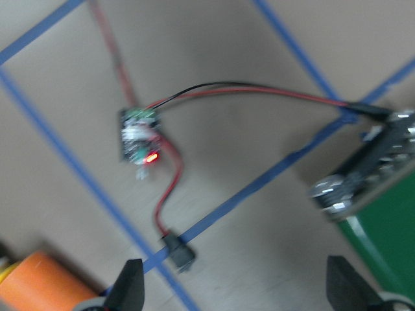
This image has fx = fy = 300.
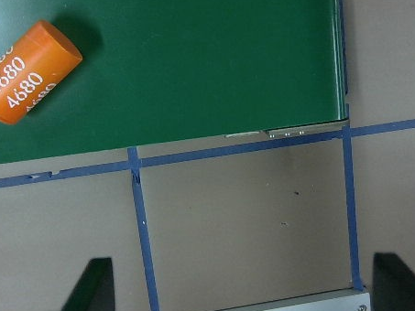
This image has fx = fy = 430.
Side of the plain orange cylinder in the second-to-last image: left.
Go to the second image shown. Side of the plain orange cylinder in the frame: left.
